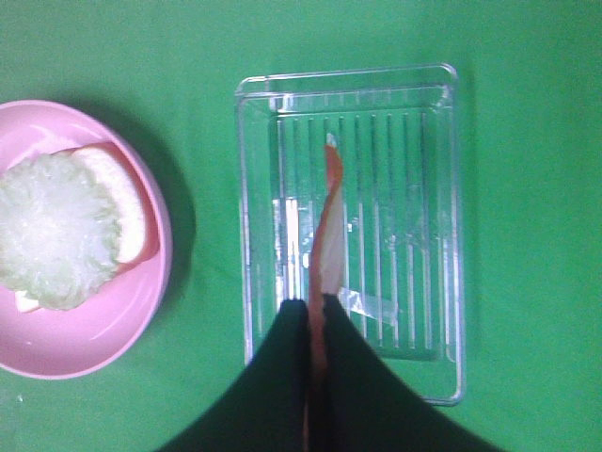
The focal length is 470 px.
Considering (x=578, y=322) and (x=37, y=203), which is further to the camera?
(x=37, y=203)

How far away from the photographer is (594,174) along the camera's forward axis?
0.981 feet

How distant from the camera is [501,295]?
315 millimetres

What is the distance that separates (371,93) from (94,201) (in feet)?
0.699

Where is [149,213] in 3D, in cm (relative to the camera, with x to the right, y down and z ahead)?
(-11.1, 0.3, 34.5)

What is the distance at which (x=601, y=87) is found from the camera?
295 mm

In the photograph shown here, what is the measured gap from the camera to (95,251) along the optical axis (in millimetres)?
347

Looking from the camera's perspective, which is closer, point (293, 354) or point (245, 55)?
point (293, 354)

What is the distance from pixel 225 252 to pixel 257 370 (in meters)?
0.276

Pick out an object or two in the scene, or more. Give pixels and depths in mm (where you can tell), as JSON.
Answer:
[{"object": "lettuce", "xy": [55, 231], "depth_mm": 353}, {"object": "pink plate", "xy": [93, 345], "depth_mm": 366}, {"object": "bacon strip", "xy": [329, 217]}, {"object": "clear tray", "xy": [447, 236]}]

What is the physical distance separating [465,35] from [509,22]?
0.027m

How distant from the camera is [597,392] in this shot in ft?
1.006

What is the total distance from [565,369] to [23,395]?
0.423 m

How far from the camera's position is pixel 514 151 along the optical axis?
1.011 ft

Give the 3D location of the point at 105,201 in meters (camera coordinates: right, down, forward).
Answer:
(-0.142, -0.006, 0.344)

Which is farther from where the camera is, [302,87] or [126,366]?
[126,366]

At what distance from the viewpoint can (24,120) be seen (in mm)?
364

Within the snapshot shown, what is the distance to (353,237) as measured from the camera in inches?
13.14
